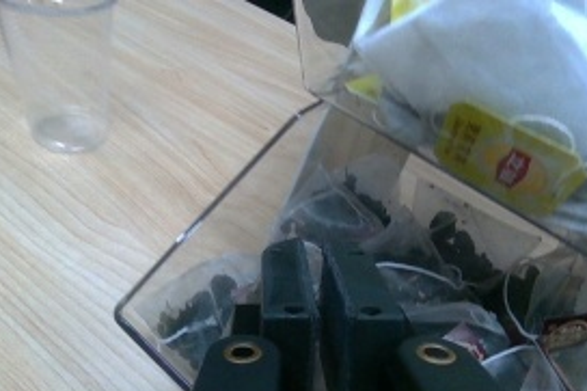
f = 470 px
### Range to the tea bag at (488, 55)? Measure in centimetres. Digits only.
9

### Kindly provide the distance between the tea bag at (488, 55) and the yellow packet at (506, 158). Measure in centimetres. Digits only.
3

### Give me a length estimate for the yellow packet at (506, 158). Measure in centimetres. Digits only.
3

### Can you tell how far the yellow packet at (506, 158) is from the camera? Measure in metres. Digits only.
0.11

